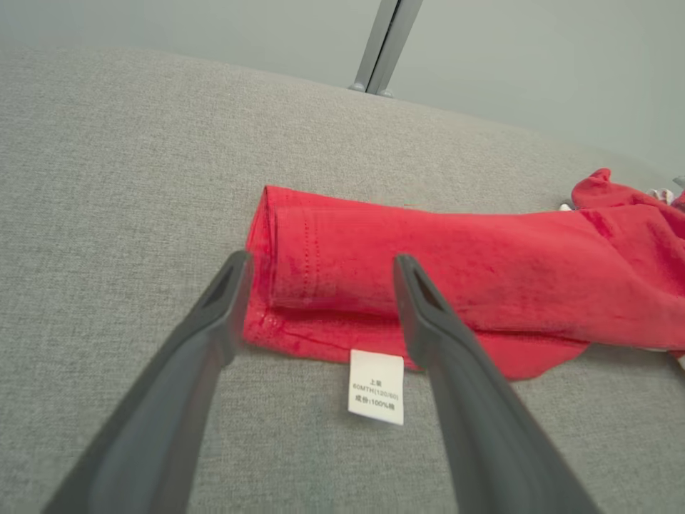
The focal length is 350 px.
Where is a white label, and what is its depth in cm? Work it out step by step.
Location: (377, 368)
Edges: (375, 418), (379, 354)
Span in pixels = sqrt((379 - 375)^2 + (418 - 354)^2) = 64 px
Physical span ≈ 2.9 cm
Depth = focal length * physical span / span in pixels = 350 * 2.9 / 64 = 15.9 cm
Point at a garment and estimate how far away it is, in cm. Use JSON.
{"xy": [602, 273], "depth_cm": 19.0}
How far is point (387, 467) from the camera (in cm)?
14.9
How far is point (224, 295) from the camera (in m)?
0.086
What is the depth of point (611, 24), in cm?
67.5
